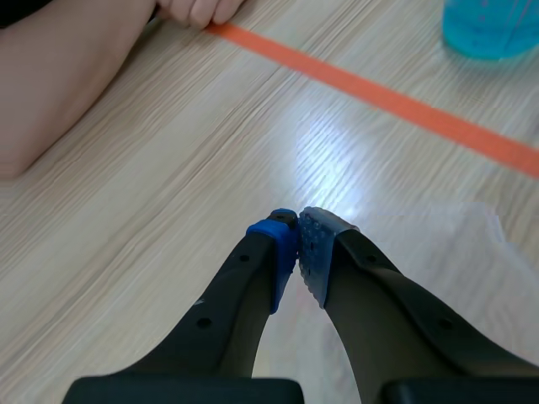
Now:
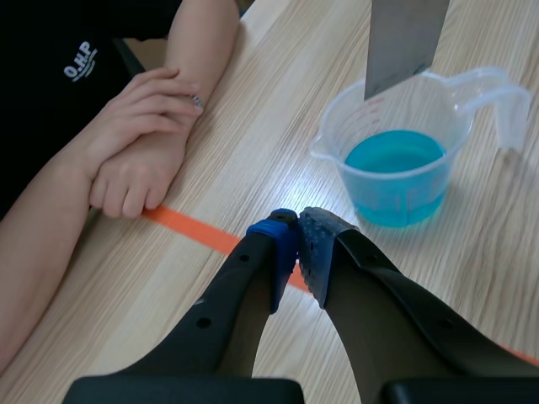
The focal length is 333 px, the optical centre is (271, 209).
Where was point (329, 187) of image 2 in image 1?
[418, 21]
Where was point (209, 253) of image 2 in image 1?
[276, 67]
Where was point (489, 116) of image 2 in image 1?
out of view
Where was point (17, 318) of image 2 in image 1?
[73, 93]
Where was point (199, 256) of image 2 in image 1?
[265, 69]
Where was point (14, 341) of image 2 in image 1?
[67, 117]
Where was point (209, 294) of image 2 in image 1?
on the gripper
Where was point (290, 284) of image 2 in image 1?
[361, 98]
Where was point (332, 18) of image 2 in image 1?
out of view
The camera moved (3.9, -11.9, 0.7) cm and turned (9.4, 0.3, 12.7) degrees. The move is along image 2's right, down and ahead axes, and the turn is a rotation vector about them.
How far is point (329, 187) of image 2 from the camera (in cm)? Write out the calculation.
In image 1: (418, 21)
Lens distortion: small
Corrected for the turn = (418, 21) rotated by (-9.4, -0.3, -12.7) degrees = (369, 63)
Disparity in y = 63 - 187 = -124 px
Pixels from centre = 63 - 209 = -146 px
Depth = (focal length * move down - pixels from centre * move ahead) / disparity = (333 * (-11.9) - (-146) * 0.7) / (-124) = (-3962.7 - (-102.2)) / (-124) = -3860.5 / (-124) = 31.1 cm
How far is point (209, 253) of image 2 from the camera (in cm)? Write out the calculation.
In image 1: (276, 67)
Lens distortion: small
Corrected for the turn = (276, 67) rotated by (-9.4, -0.3, -12.7) degrees = (250, 130)
Disparity in y = 130 - 253 = -123 px
Pixels from centre = 130 - 209 = -79 px
Depth = (focal length * move down - pixels from centre * move ahead) / disparity = (333 * (-11.9) - (-79) * 0.7) / (-123) = (-3962.7 - (-55.3)) / (-123) = -3907.4 / (-123) = 31.8 cm
